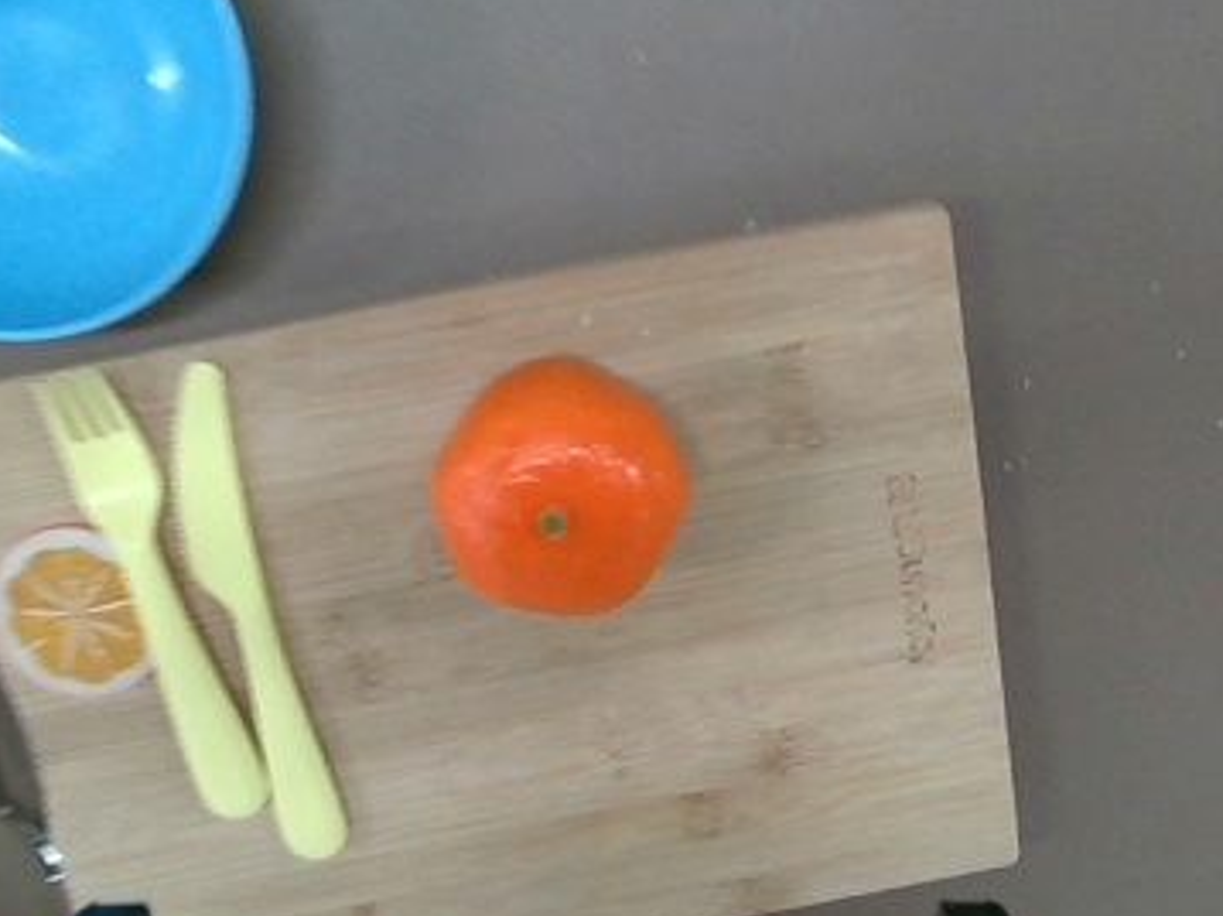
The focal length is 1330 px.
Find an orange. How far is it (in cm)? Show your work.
Position in the image: (558, 476)
Opposite edges: (504, 602), (617, 376)
Size in pixels = sqrt((617 - 504)**2 + (602 - 376)**2) = 253 px
Actual size ~ 7.3 cm
Distance from the camera = focal length * actual size / size in pixels = 1330 * 7.3 / 253 = 38.4 cm
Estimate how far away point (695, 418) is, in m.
0.420
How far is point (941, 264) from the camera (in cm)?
41.1
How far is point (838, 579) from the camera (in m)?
0.437
